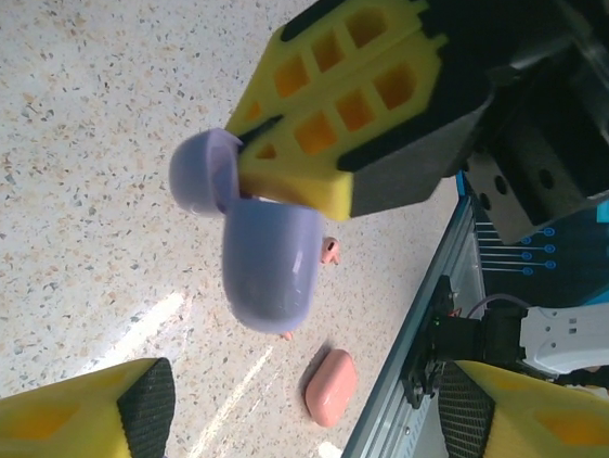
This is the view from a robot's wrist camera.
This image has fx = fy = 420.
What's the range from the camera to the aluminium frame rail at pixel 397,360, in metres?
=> 0.500 m.
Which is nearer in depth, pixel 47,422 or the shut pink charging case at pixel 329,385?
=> Pixel 47,422.
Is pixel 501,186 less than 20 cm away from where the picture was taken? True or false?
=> True.
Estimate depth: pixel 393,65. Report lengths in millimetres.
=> 104 mm.
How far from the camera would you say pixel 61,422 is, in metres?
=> 0.067 m.
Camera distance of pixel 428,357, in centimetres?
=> 55.6 cm.
